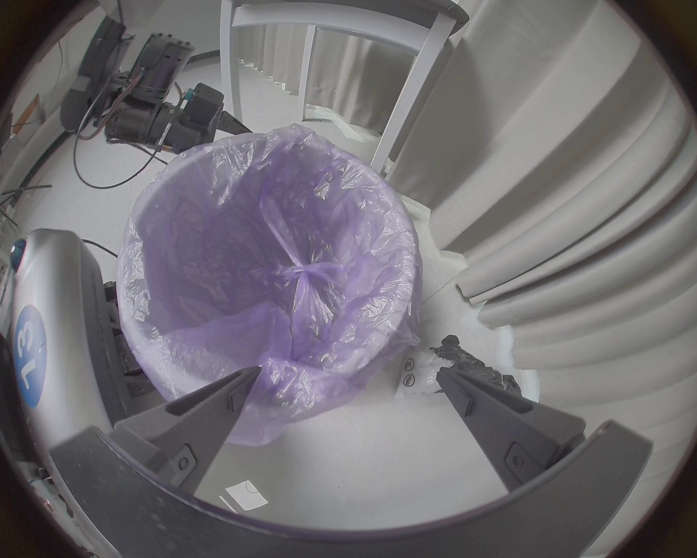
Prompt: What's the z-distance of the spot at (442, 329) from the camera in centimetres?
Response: ~38.7 centimeters

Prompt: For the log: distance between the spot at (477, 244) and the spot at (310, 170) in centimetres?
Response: ~41.6 centimeters

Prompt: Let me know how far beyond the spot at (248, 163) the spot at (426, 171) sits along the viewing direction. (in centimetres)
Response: ~26.0 centimeters

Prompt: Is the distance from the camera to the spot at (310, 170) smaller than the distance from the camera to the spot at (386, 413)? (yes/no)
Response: Yes

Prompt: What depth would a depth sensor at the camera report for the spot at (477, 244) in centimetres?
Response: ~39.5 centimeters

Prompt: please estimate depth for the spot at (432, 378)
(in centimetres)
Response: ~27.5 centimeters

